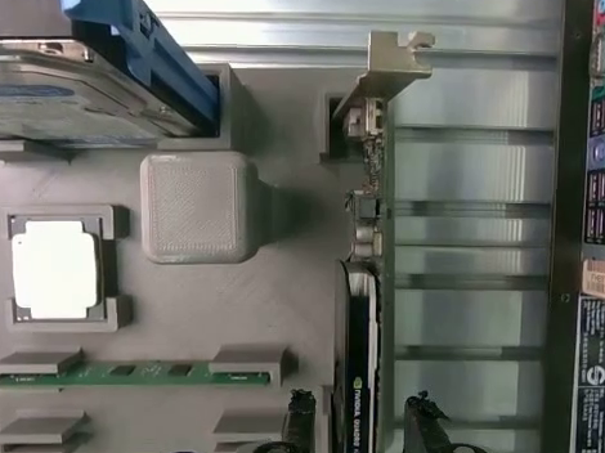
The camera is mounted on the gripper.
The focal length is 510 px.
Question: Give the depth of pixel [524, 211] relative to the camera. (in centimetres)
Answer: approx. 26.9 centimetres

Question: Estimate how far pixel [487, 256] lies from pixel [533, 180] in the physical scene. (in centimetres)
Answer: approx. 4.8 centimetres

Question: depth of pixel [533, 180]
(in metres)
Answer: approx. 0.269 metres

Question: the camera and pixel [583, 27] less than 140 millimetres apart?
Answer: no

